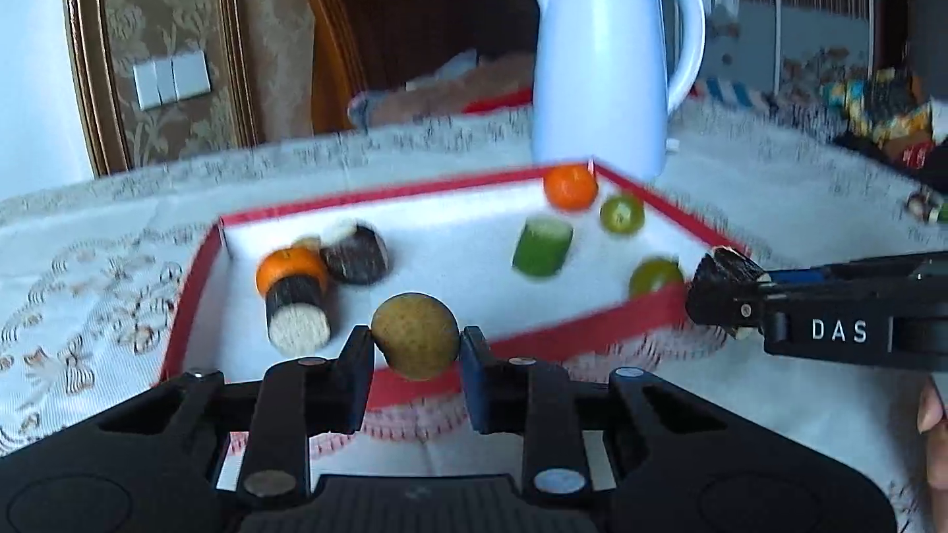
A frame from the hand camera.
Q: How wide is the small brown round fruit located at x=414, y=329 where the fingers would close on it? (Unit: inches)
A: 0.9
Q: Hey, which is nearer the camera, the dark carved wooden headboard located at x=389, y=23 or the small brown round fruit located at x=414, y=329?
A: small brown round fruit
Q: The small brown round fruit located at x=414, y=329 to the dark carved wooden headboard located at x=389, y=23, how far? (Unit: inches)
A: 54.5
